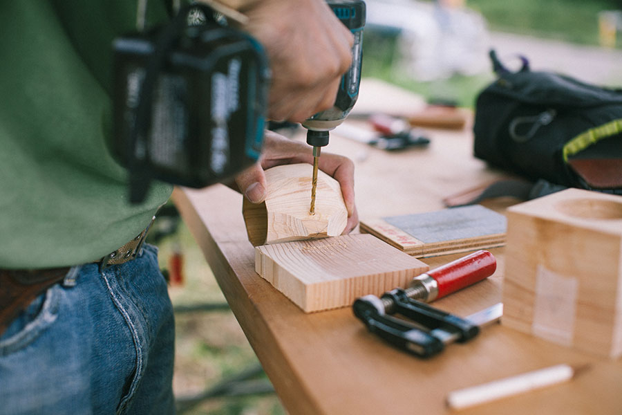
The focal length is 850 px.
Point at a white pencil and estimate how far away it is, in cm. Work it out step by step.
Pixel: (509, 386)
Opposite edges: (447, 402), (576, 370)
Span in pixels = √((576 − 447)² + (402 − 370)²) = 133 px
Real span ≈ 8.0 cm
Depth = focal length × real span / span in pixels = 850 × 8.0 / 133 = 51.1 cm
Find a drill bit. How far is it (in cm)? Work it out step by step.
Pixel: (314, 177)
Opposite edges: (312, 214), (316, 146)
Span in pixels = √((316 − 312)² + (214 − 146)²) = 68 px
Real span ≈ 5.6 cm
Depth = focal length × real span / span in pixels = 850 × 5.6 / 68 = 70.0 cm
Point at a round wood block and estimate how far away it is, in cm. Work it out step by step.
Pixel: (296, 207)
Opposite edges: (244, 218), (343, 198)
Span in pixels = √((343 − 244)² + (218 − 198)²) = 101 px
Real span ≈ 8.2 cm
Depth = focal length × real span / span in pixels = 850 × 8.2 / 101 = 69.0 cm
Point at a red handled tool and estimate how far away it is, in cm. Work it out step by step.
Pixel: (426, 314)
Opposite edges: (370, 330), (493, 272)
Span in pixels = √((493 − 370)² + (330 − 272)²) = 136 px
Real span ≈ 9.3 cm
Depth = focal length × real span / span in pixels = 850 × 9.3 / 136 = 58.1 cm
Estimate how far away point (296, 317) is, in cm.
58.8
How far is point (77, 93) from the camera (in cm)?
58.1
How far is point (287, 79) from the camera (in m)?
0.546
